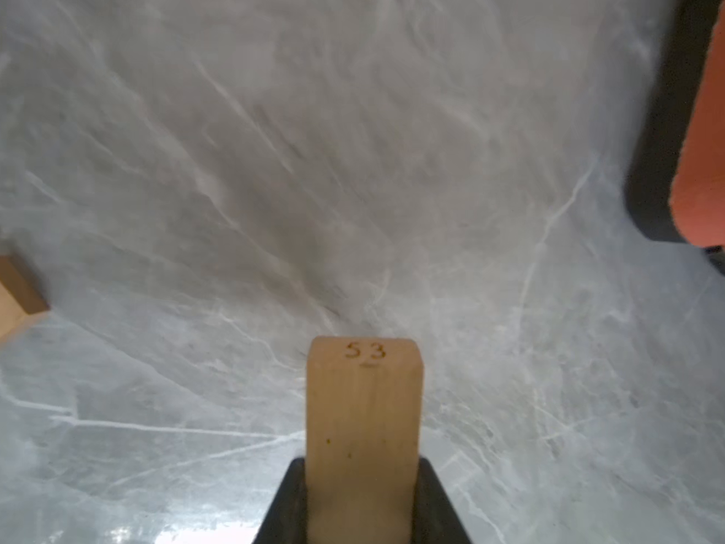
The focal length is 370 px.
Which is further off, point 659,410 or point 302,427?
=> Point 659,410.
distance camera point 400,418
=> 0.083 meters.
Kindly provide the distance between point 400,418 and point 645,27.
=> 0.224 meters.
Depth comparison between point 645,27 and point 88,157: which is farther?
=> Point 645,27.
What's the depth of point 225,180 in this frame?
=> 0.149 meters.
